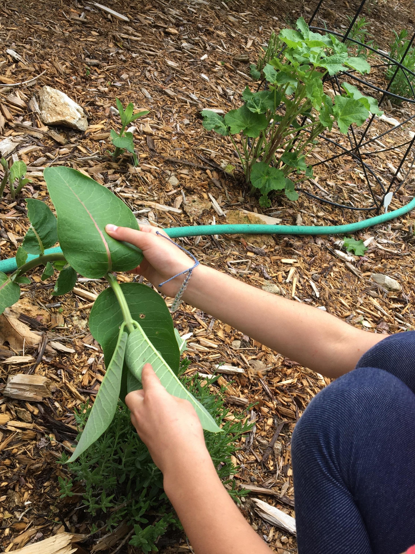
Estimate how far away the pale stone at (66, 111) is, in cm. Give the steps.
Endpoints: (40, 115), (86, 115)
Physical size ≈ 17.2 cm
Size in pixels = 86 − 40 = 46 px
Focal length ≈ 580 px
Depth = focal length × physical size ÷ size in pixels = 580 × 17.2 ÷ 46 = 216.9 cm
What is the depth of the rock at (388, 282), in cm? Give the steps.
Endpoints: (371, 274), (401, 290)
Physical size ≈ 13.9 cm
Size in pixels = √((401 − 371)² + (290 − 274)²) = 34 px
Depth = focal length × physical size ÷ size in pixels = 580 × 13.9 ÷ 34 = 237.1 cm
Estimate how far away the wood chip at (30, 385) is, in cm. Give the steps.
Endpoints: (3, 391), (51, 395)
Physical size ≈ 11.7 cm
Size in pixels = √((51 − 3)² + (395 − 391)²) = 48 px
Depth = focal length × physical size ÷ size in pixels = 580 × 11.7 ÷ 48 = 141.4 cm
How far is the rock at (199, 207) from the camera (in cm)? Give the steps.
Endpoints: (184, 206), (211, 206)
Physical size ≈ 10.4 cm
Size in pixels = 211 − 184 = 27 px
Depth = focal length × physical size ÷ size in pixels = 580 × 10.4 ÷ 27 = 223.4 cm
